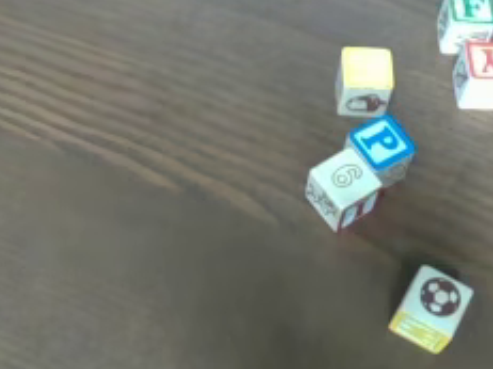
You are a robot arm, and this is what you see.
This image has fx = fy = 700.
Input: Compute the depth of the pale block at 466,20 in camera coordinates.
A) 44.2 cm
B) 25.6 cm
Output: A)
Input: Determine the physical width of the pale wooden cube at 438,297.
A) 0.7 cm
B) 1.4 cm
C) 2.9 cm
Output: C)
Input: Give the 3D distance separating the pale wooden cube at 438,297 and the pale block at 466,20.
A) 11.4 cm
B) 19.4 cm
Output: B)
